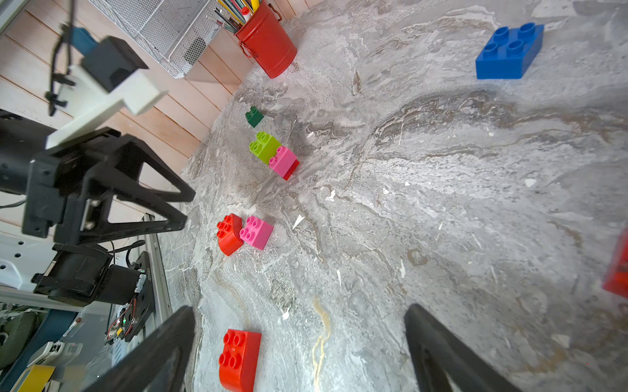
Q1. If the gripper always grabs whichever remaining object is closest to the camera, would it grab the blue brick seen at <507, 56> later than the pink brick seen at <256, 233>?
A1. no

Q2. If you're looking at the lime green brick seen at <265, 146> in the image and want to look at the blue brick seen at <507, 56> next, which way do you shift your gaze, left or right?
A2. right

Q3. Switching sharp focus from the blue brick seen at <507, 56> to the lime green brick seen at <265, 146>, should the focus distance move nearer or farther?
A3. farther

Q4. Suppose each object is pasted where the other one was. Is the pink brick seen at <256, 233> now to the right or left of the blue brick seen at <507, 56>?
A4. right

